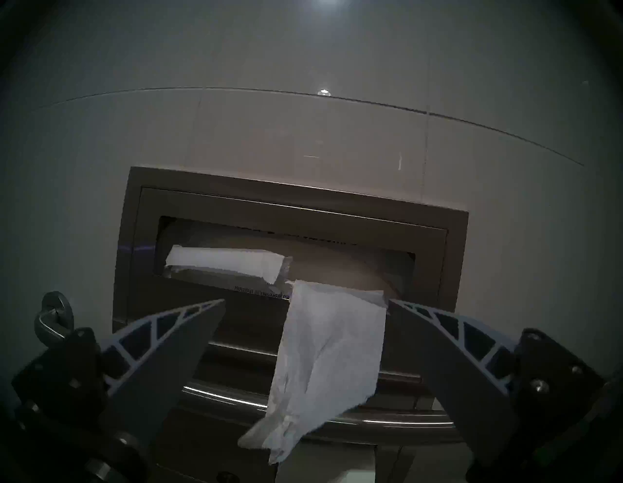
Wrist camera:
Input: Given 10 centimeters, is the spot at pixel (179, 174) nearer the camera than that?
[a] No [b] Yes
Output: [a] No
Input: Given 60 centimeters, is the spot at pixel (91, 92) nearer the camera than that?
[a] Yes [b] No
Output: [a] Yes
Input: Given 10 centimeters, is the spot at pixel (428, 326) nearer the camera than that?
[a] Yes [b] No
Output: [a] Yes
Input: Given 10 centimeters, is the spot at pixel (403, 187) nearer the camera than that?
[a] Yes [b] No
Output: [b] No
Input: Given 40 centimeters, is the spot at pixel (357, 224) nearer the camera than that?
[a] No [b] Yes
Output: [b] Yes
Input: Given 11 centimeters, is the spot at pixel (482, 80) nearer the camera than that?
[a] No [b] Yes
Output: [a] No
